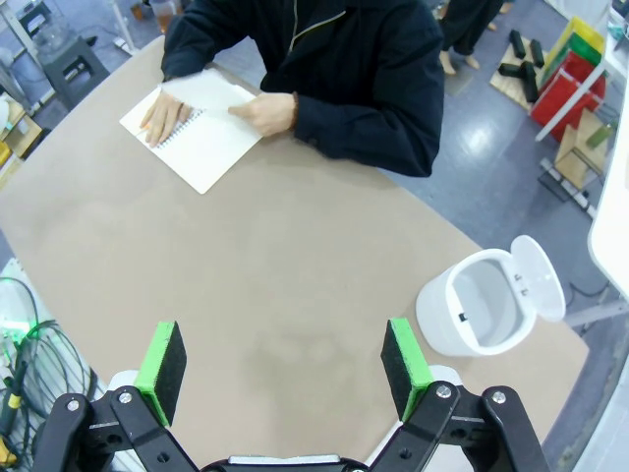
Work out how far the point at [307, 171] is from the camera's viewpoint. (in centimetres) Use a full sentence.

Along the camera's viewing axis, the point at [307, 171] is 61.9 cm out.

The point at [259, 190]: more than 100 cm from the lens or not? Write 1 for yes and 0 for no.

0

Please report the distance between the lens and the point at [44, 227]. (in centimetres) Use a full sentence.

By my estimate, the point at [44, 227] is 57.6 cm from the camera.

